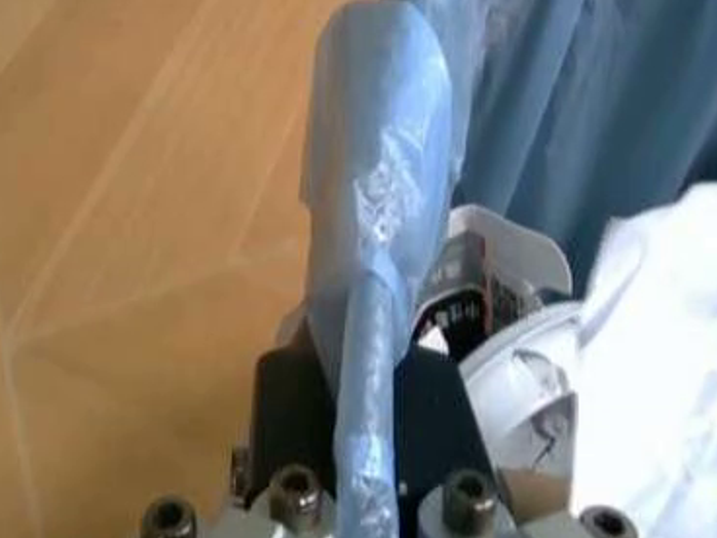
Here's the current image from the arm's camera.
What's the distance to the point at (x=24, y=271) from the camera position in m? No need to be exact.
Approx. 0.50 m.

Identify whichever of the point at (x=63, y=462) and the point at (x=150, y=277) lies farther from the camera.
The point at (x=150, y=277).

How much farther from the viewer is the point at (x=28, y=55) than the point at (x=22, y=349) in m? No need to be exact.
Approx. 0.16 m.

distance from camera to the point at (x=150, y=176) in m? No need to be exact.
Approx. 0.58 m.

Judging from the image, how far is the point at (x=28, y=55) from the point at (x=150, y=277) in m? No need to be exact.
Approx. 0.25 m.

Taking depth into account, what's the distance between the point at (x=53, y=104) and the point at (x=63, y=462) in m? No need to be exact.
Approx. 0.29 m.

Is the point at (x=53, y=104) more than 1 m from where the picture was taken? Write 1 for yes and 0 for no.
0

